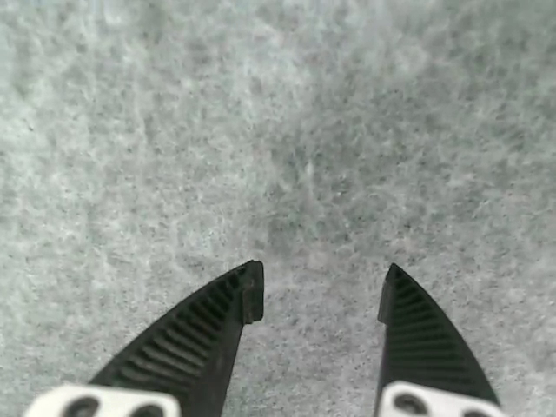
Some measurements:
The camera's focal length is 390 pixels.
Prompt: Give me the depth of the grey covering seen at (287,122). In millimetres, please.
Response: About 113 mm.

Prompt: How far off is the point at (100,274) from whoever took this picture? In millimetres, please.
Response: About 137 mm.

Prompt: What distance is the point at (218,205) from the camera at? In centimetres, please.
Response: About 12.4 cm.

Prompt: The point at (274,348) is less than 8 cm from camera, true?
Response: No.

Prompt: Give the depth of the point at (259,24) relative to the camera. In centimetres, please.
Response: About 10.2 cm.

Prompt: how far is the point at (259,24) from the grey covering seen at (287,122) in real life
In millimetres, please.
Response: About 26 mm.

